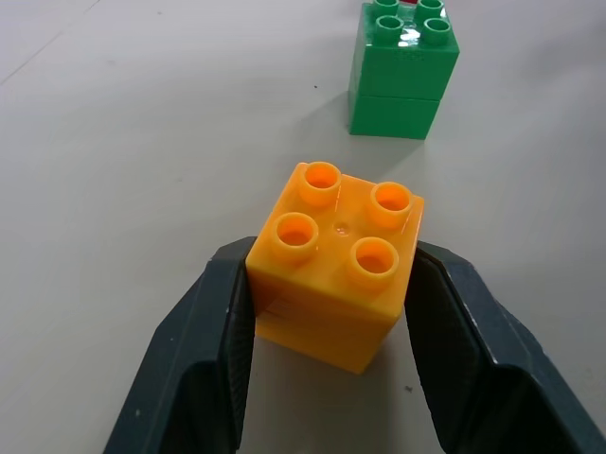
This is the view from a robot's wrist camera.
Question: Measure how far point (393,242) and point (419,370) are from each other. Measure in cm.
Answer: 3.0 centimetres

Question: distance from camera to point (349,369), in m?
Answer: 0.093 metres

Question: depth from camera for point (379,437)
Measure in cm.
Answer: 8.5 centimetres

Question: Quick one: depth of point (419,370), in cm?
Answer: 8.5 centimetres

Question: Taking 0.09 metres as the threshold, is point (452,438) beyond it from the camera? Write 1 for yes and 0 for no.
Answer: 0

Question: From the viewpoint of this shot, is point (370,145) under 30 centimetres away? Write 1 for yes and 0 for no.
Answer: 1

